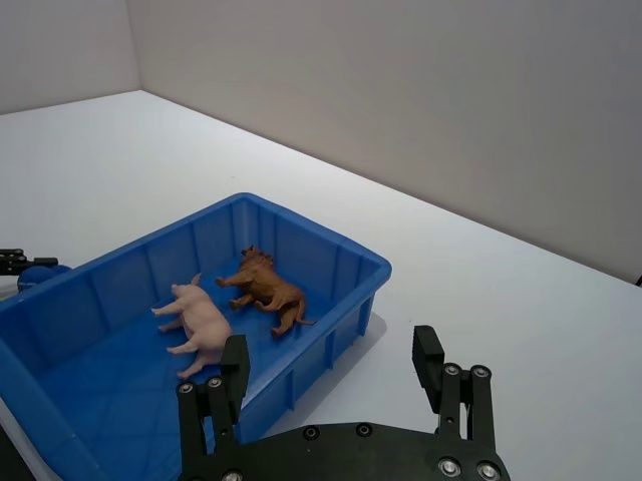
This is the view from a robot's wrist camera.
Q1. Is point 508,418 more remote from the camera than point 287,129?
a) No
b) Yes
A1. a

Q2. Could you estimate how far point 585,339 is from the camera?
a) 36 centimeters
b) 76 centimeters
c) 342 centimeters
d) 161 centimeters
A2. a

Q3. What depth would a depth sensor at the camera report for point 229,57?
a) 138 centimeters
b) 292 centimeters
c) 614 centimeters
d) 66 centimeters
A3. d

